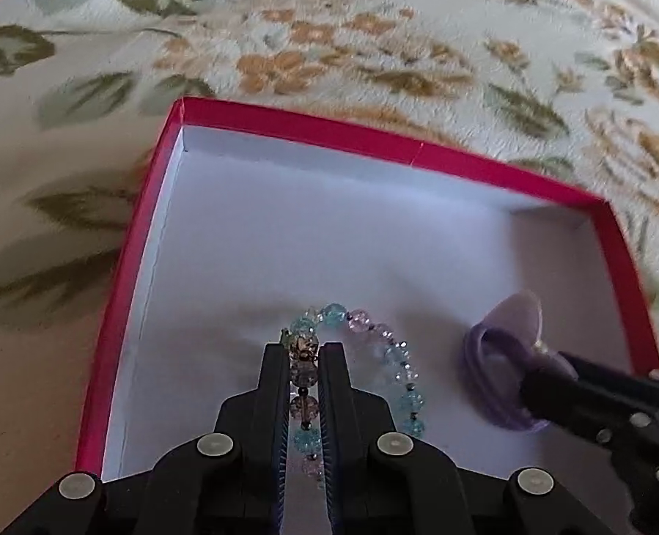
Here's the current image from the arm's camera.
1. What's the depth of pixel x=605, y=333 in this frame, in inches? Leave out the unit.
7
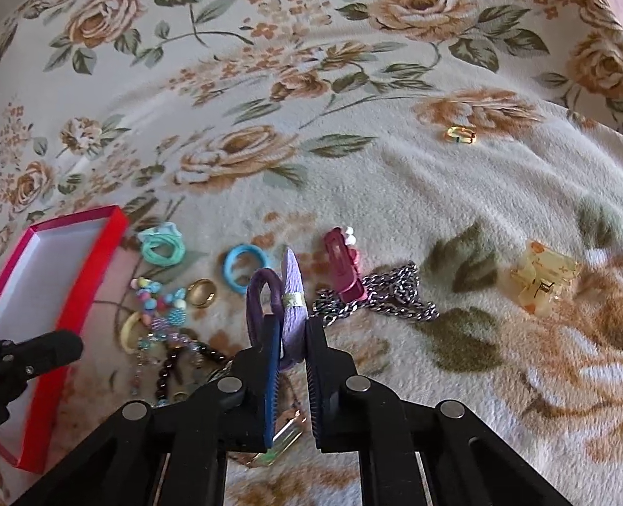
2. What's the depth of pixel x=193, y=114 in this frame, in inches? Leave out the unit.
17
